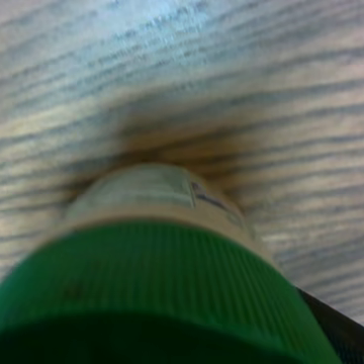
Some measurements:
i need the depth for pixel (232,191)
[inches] Seen from the camera, pixel (232,191) lies at a depth of 5 in.
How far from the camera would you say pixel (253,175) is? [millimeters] Looking through the camera, pixel (253,175) is about 119 mm away.
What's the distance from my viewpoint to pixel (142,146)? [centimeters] Relative to the camera, pixel (142,146) sits at a depth of 11 cm.
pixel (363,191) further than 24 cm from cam no
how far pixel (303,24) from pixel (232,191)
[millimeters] Between pixel (303,24) and pixel (232,191), the distance is 58 mm.
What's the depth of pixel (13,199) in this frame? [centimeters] Pixel (13,199) sits 12 cm from the camera.
